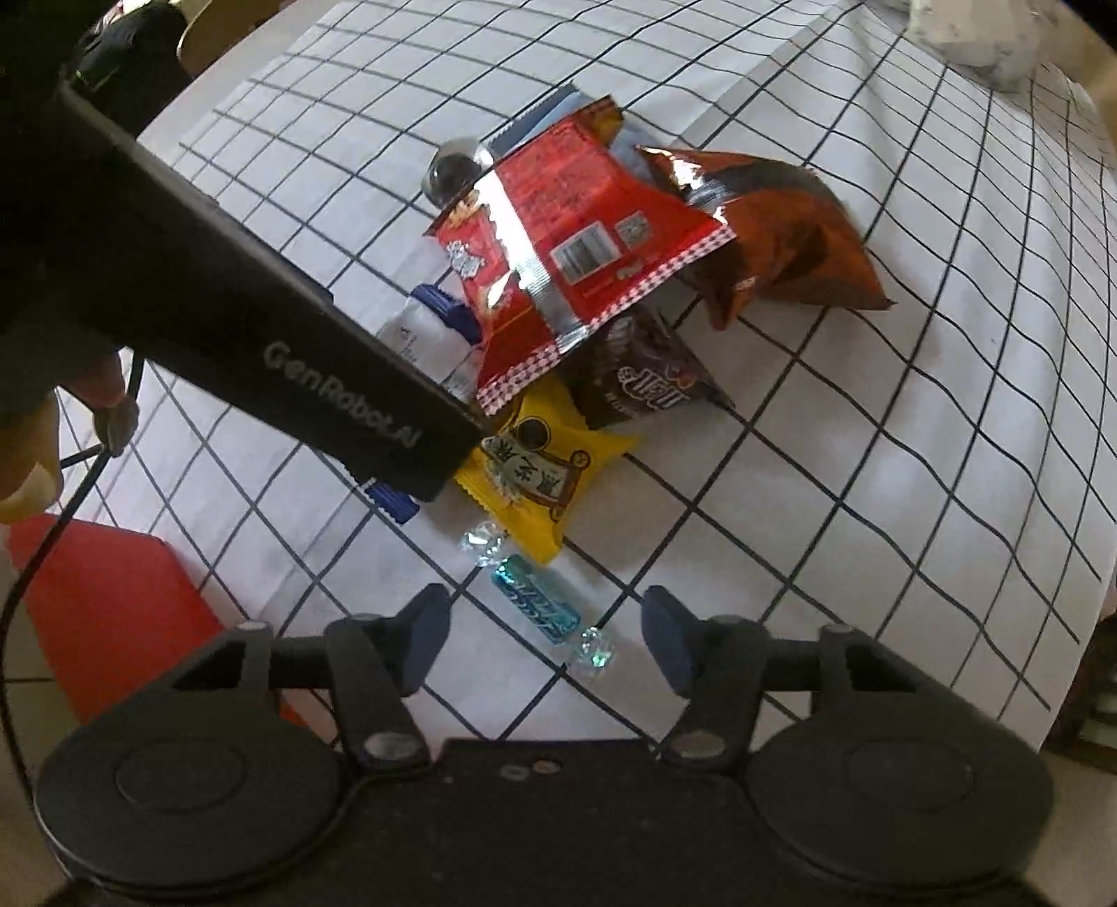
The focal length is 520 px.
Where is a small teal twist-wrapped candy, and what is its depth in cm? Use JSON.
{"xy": [525, 584], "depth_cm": 17.5}
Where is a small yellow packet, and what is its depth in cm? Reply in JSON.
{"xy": [529, 470], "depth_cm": 17.0}
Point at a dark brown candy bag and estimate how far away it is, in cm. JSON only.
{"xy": [796, 250], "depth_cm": 15.4}
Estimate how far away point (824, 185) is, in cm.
15.9
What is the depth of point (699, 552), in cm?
18.0
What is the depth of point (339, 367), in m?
0.071
